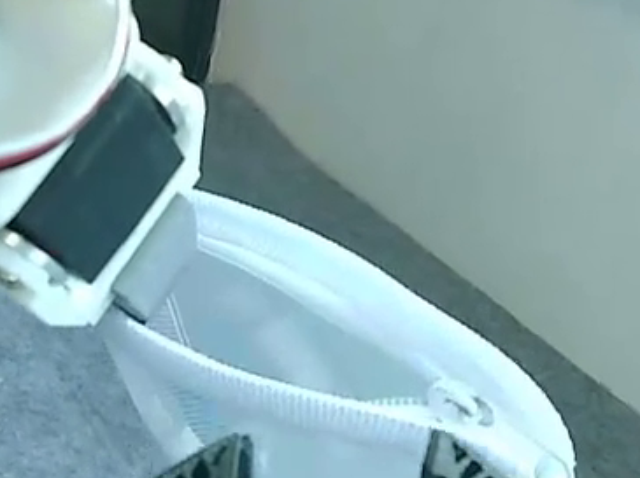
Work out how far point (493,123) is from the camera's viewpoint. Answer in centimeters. roughly 53.5 centimeters
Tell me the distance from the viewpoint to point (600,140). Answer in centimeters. roughly 47.9 centimeters
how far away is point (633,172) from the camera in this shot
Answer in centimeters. roughly 46.7 centimeters
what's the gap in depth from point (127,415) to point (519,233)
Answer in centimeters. roughly 14.2 centimeters
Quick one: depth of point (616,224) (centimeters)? roughly 48.2 centimeters
